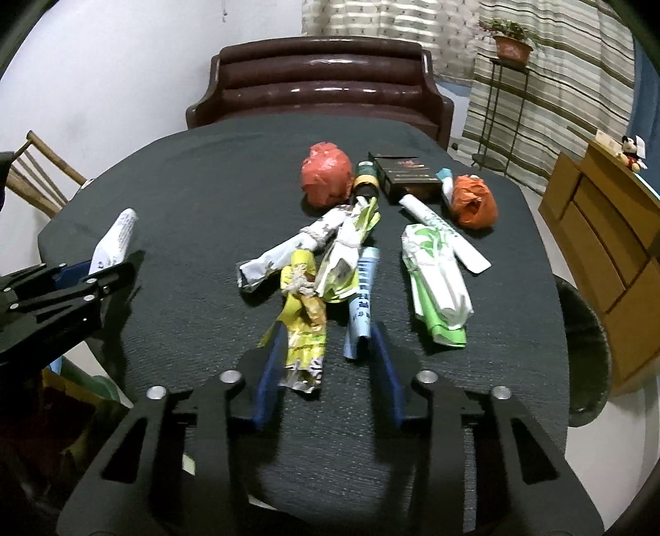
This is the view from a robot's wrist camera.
Measure the straight-line distance from the black box located at (404,175) to the point at (173,153).

Approximately 38.7 cm.

Quick one: depth of the yellow wrapper located at (303,322)?

The camera is 12.0 cm from the yellow wrapper located at (303,322).

Estimate the distance that separates the orange bag located at (472,202) and the blue tube located at (363,293).

Just about 12.1 cm.

From where this photo was taken, how far away is the dark bottle located at (367,182)?

Approximately 19.6 cm.

I want to know how far the orange bag located at (472,202) is from the camera.

The orange bag located at (472,202) sits about 17.1 cm away.

How distant is the red bag located at (326,173) from the dark bottle located at (367,182)?

Around 3.6 cm, point to point.

Camera-to-black box located at (404,175) range?

Approximately 20.7 cm.

